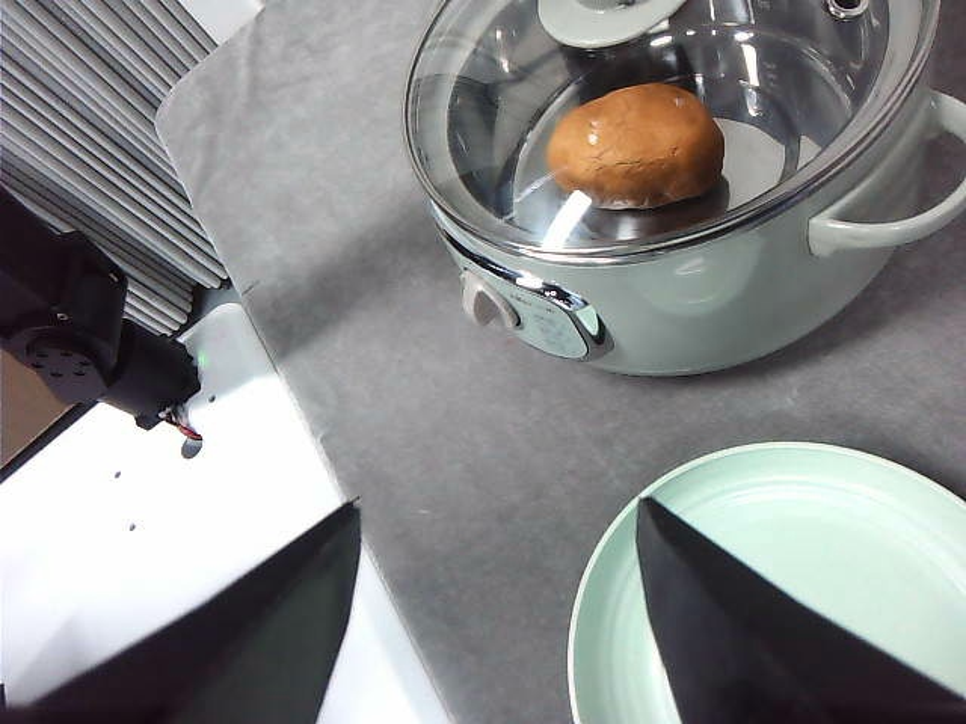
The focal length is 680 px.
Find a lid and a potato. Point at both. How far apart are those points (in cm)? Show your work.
Lid: pixel (787, 62), depth ≈ 36.9 cm
Potato: pixel (634, 144), depth ≈ 34.2 cm
Difference in the image plane ≈ 10.2 cm
Depth difference = 36.9 - 34.2 = 2.7 cm
Distance = √(difference in the image plane² + depth difference²) = √(10.2² + 2.7²) = 10.6 cm
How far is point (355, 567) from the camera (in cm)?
11.9
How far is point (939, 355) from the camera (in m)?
0.341
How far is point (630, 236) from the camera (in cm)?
38.6
